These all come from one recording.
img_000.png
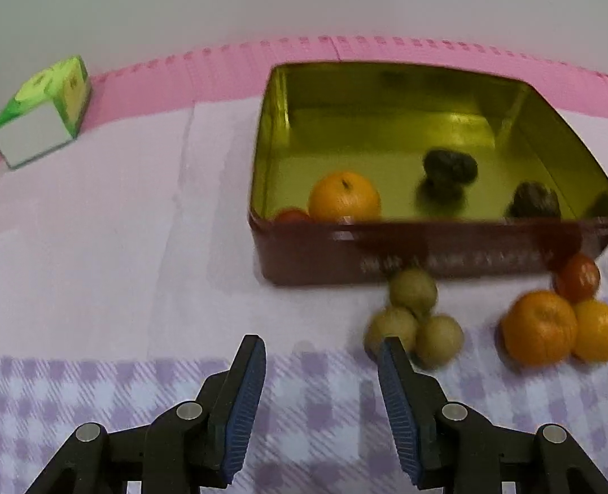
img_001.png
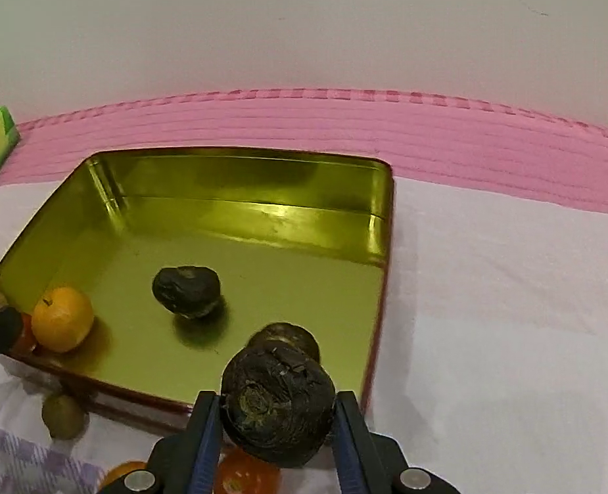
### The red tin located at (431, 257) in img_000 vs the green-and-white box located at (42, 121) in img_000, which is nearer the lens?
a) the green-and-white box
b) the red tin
b) the red tin

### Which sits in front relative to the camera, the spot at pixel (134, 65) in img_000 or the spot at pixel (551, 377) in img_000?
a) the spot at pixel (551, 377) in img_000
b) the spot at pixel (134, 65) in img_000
a) the spot at pixel (551, 377) in img_000

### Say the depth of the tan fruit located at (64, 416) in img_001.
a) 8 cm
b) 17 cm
b) 17 cm

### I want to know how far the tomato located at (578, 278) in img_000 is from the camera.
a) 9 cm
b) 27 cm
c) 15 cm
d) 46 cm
c) 15 cm

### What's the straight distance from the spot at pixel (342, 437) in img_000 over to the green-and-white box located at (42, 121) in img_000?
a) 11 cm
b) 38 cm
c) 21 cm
b) 38 cm

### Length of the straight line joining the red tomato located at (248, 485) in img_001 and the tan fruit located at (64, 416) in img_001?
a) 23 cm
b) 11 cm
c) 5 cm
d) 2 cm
b) 11 cm

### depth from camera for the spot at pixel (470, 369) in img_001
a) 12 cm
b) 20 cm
b) 20 cm

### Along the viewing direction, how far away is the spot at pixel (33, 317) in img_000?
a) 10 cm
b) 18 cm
b) 18 cm

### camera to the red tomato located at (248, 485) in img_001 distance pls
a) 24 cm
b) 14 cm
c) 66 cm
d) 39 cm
b) 14 cm

